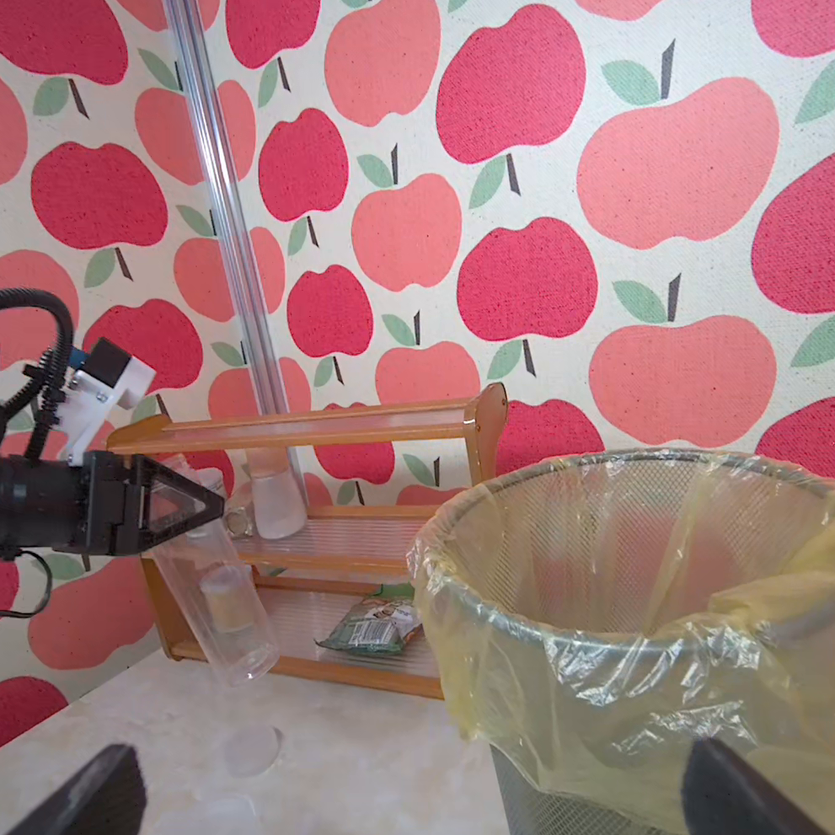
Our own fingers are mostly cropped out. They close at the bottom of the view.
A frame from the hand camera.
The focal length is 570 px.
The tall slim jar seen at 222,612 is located 38.2 cm from the end effector's fingertips.
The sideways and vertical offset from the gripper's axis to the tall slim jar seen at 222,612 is 14.6 cm to the left and 21.4 cm down.
